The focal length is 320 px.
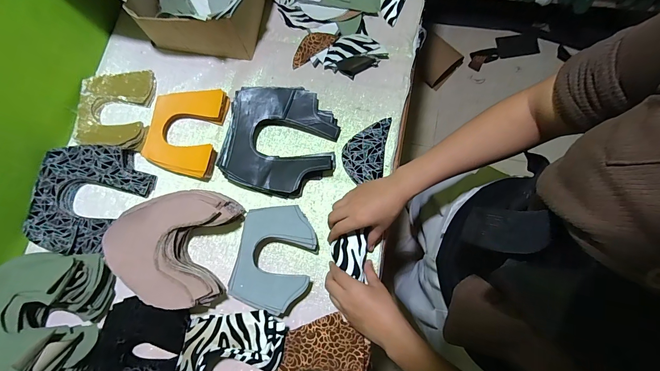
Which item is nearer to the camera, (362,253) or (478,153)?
(478,153)

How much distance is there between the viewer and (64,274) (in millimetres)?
462

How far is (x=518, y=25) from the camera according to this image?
130.3cm

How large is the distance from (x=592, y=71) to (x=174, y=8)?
2.215 ft

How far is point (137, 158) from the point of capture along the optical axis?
57.2 cm

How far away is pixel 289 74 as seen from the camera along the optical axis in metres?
0.596

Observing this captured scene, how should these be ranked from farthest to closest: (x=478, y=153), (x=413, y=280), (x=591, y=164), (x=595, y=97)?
(x=413, y=280) → (x=478, y=153) → (x=595, y=97) → (x=591, y=164)

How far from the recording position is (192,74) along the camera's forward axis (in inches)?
24.15

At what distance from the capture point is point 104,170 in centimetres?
54.2

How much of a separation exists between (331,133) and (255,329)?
0.333 metres

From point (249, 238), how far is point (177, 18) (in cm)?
37.2

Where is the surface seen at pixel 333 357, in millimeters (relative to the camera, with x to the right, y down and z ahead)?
(6, 250, 460)

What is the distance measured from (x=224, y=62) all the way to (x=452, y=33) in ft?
3.756

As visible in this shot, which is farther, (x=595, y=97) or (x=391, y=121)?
(x=391, y=121)

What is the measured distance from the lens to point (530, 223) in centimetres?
25.2

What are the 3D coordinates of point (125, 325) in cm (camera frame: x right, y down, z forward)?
(-30.7, 21.1, 47.6)

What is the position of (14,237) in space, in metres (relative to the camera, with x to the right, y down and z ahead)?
(-0.521, 0.087, 0.522)

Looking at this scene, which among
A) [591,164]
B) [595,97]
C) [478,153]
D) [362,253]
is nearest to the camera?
[591,164]

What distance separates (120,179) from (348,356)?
0.471 m

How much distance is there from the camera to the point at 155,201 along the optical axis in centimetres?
50.0

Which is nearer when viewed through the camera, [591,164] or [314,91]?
[591,164]

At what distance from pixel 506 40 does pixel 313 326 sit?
4.654 ft

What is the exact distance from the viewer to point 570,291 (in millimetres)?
214
